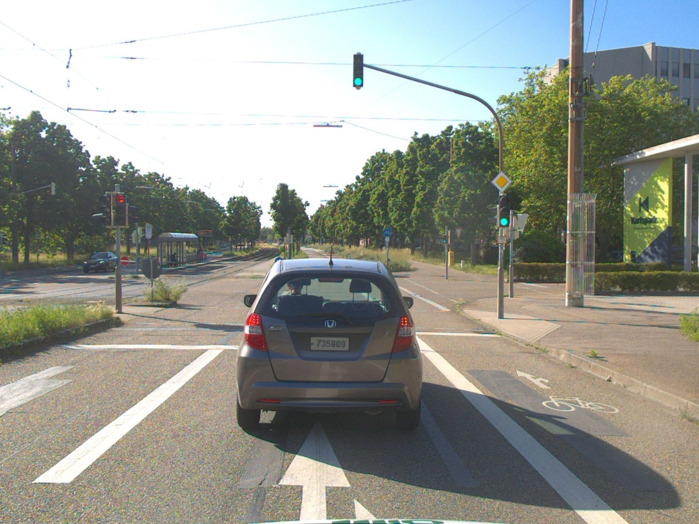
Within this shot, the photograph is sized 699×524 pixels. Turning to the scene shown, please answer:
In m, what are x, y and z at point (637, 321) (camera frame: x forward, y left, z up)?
(17.23, -7.02, -1.37)

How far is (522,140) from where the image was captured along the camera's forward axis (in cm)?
5795

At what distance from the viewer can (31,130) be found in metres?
67.7

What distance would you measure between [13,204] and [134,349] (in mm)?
49516

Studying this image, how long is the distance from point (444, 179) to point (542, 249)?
31.1 ft

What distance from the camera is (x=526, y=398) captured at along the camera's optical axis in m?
8.09

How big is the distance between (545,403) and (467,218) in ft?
154

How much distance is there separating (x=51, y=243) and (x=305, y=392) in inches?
2959

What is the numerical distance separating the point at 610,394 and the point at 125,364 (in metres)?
6.58

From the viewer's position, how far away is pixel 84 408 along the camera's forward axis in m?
7.13

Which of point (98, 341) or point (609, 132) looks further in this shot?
point (609, 132)

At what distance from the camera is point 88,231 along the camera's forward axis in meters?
78.2

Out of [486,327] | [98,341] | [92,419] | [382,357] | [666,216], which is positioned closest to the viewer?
[382,357]

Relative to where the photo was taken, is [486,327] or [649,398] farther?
[486,327]

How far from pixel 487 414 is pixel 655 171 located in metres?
47.6

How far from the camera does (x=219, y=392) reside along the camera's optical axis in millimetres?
8075

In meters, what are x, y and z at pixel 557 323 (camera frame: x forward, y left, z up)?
(16.93, -5.00, -1.41)

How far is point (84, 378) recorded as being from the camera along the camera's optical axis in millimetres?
8936

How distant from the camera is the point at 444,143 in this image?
6717 centimetres

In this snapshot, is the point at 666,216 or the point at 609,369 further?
the point at 666,216

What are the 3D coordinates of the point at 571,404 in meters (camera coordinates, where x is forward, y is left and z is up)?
(7.69, -2.42, -1.48)

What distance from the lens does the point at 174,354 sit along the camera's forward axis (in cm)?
1129

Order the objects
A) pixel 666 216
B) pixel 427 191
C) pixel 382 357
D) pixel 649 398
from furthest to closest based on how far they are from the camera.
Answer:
pixel 427 191
pixel 666 216
pixel 649 398
pixel 382 357
